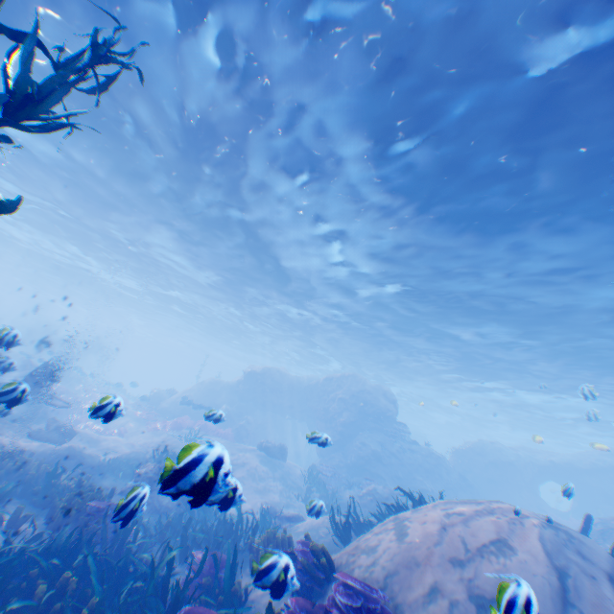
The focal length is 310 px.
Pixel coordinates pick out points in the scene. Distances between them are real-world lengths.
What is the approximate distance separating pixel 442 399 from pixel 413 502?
109ft

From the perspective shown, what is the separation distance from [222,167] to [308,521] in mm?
14259

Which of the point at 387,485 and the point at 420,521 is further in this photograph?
the point at 387,485

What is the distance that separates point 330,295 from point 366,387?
9695 mm

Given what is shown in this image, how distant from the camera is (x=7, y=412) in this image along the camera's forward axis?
28.0 feet

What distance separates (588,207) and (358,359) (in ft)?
82.2

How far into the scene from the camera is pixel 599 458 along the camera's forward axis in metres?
25.2

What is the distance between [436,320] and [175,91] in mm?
17714

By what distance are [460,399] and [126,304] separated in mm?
44439

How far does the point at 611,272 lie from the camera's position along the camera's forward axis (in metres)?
11.8

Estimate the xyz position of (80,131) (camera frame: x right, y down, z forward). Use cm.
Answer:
(-986, -761, 1334)

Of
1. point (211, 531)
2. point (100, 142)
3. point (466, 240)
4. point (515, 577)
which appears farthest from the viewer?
point (100, 142)

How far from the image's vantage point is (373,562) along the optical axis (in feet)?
18.3

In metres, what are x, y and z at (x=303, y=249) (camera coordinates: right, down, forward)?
(-0.18, -3.09, 16.64)

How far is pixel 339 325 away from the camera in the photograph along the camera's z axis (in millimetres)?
25484

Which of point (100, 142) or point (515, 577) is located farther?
point (100, 142)

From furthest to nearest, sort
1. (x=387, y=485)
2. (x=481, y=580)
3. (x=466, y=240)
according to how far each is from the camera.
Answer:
(x=387, y=485)
(x=466, y=240)
(x=481, y=580)

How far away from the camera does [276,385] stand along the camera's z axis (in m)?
27.4

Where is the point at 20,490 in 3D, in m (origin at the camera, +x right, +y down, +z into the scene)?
(-8.46, 5.43, 9.07)

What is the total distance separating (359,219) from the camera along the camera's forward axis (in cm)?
1319

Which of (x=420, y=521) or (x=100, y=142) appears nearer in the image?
(x=420, y=521)

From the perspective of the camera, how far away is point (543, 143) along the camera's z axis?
8359 millimetres

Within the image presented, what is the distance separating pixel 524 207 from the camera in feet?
33.9
